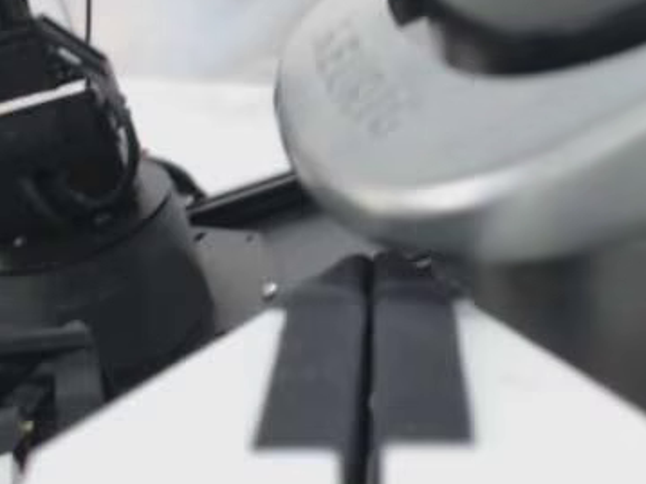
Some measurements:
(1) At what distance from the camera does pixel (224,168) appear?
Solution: 34.2 in
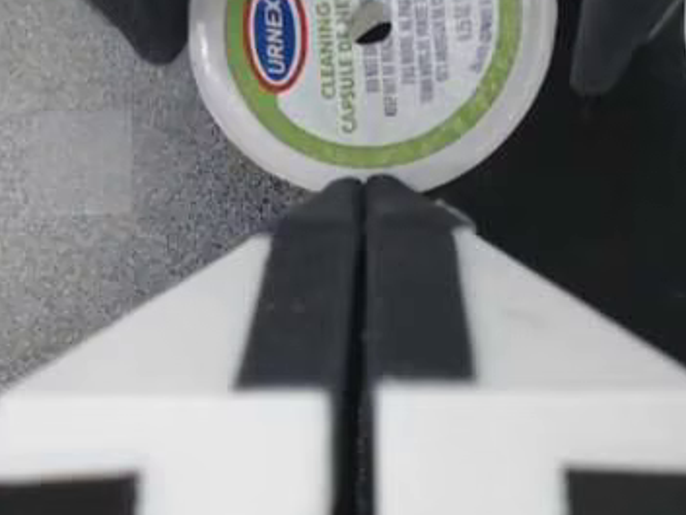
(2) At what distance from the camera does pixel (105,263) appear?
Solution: 8.2 in
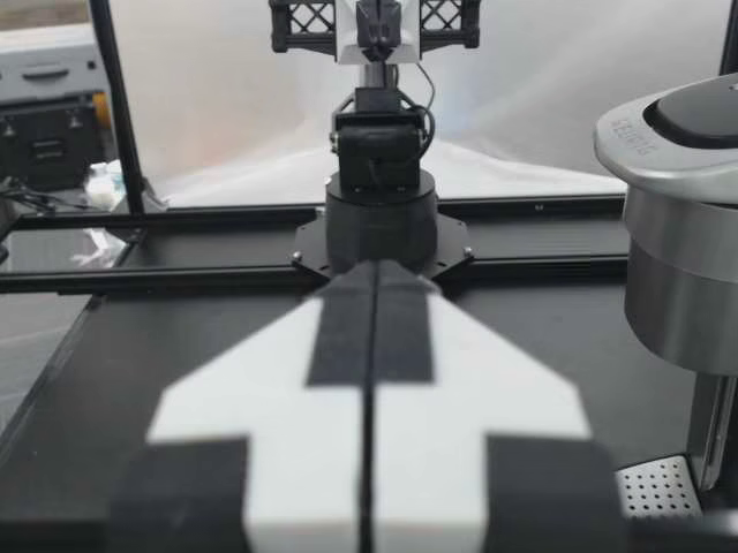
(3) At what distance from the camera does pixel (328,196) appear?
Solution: 30.9 in
